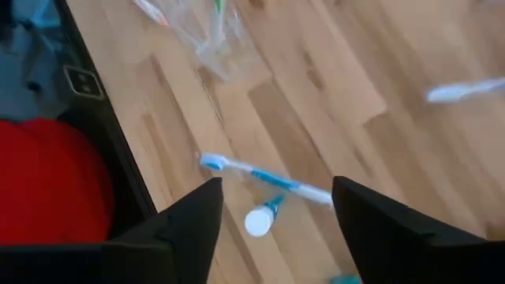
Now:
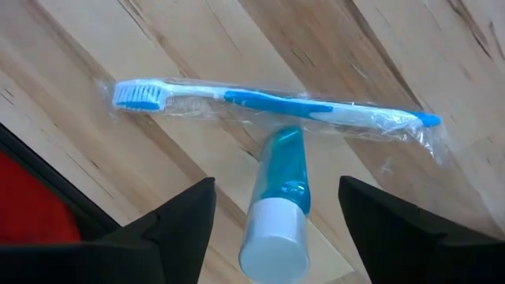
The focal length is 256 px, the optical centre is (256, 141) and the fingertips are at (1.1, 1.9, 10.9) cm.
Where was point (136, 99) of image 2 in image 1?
[211, 162]
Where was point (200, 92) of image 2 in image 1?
[240, 167]
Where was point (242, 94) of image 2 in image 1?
[259, 172]
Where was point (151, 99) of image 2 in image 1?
[217, 164]
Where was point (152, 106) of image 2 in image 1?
[216, 168]
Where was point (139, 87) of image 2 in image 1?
[213, 158]
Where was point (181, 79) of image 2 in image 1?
[233, 159]
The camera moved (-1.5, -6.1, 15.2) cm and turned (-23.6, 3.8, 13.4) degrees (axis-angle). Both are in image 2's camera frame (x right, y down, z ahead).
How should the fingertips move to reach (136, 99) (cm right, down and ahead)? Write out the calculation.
Same point in image 1: (211, 162)
Lens distortion: small
With the camera's turn undone = (211, 162) rotated by (23.6, -3.8, -13.4) degrees = (184, 67)
Disparity in x = 184 - 136 = 48 px
Pixels from centre = 184 - 256 = -72 px
Depth = (focal length * move right - pixels from centre * move ahead) / disparity = (256 * (-1.5) - (-72) * 15.2) / 48 = (-384 - (-1094.4)) / 48 = 710.4 / 48 = 14.8 cm
Right of the camera = (x - centre x) * depth / focal length = (136 - 256) * 14.8 / 256 = -6.9 cm
Down from the camera = (y - centre y) * depth / focal length = (99 - 141) * 14.8 / 256 = -2.4 cm
From the fingertips = (right, down, depth) - fingertips = (-6.9, -2.4, 14.8) - (1.1, 1.9, 10.9) = (-8.0, -4.3, 3.9) cm
Between the fingers? no
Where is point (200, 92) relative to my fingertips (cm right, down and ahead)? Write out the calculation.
Same point in image 1: (240, 167)
Lens distortion: small
With the camera's turn undone = (240, 167) rotated by (23.6, -3.8, -13.4) degrees = (216, 65)
Disparity in y = 65 - 92 = -27 px
Pixels from centre = 65 - 141 = -76 px
Depth = (focal length * move down - pixels from centre * move ahead) / disparity = (256 * (-6.1) - (-76) * 15.2) / (-27) = (-1561.6 - (-1155.2)) / (-27) = -406.4 / (-27) = 15.1 cm
Right of the camera = (x - centre x) * depth / focal length = (200 - 256) * 15.1 / 256 = -3.3 cm
Down from the camera = (y - centre y) * depth / focal length = (92 - 141) * 15.1 / 256 = -2.9 cm
From the fingertips = (right, down, depth) - fingertips = (-3.3, -2.9, 15.1) - (1.1, 1.9, 10.9) = (-4.4, -4.8, 4.2) cm
Between the fingers? no
